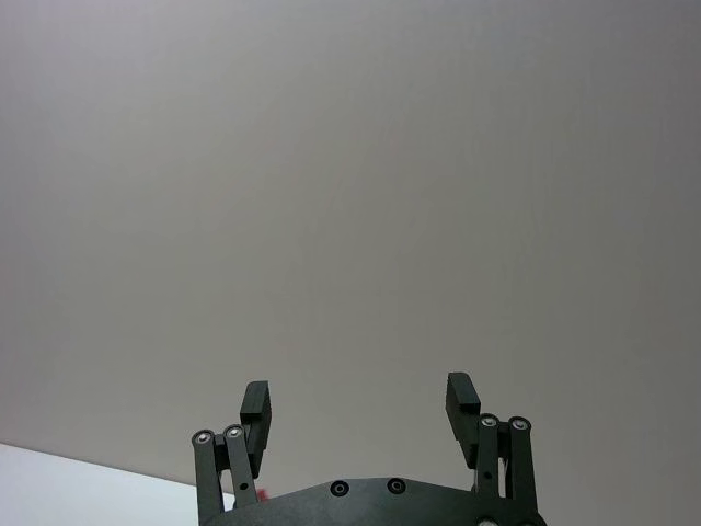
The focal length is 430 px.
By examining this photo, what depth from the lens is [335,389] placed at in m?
0.41

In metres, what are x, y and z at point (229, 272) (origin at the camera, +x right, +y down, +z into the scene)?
(-0.123, 0.009, 0.447)

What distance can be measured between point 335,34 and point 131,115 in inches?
9.94

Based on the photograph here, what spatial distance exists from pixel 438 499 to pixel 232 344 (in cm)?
38.1

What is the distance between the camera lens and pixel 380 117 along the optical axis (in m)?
0.36

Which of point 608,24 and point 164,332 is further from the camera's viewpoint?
point 164,332

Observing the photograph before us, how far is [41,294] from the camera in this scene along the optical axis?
57.5 centimetres

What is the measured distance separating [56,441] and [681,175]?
0.77 meters

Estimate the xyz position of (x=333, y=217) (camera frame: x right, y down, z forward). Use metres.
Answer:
(-0.013, -0.042, 0.392)

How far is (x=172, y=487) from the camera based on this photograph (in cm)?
49.2

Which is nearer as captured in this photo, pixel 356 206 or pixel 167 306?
pixel 356 206

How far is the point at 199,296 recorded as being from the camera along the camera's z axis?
1.528 feet

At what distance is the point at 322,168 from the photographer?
0.39 m

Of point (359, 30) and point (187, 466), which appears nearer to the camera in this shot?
point (359, 30)

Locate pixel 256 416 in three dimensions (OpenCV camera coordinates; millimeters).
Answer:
(-31, 52, 147)

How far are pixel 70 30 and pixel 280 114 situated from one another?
0.30 meters

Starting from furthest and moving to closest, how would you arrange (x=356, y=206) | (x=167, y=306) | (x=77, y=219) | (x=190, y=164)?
(x=77, y=219) > (x=167, y=306) > (x=190, y=164) > (x=356, y=206)

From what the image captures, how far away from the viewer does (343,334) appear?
1.319 feet

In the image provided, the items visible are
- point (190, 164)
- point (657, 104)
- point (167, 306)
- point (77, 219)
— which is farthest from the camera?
point (77, 219)

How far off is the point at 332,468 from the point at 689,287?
33.7 centimetres

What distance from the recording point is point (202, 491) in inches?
4.71

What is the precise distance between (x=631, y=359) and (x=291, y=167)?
0.32 m

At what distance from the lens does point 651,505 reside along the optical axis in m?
0.31
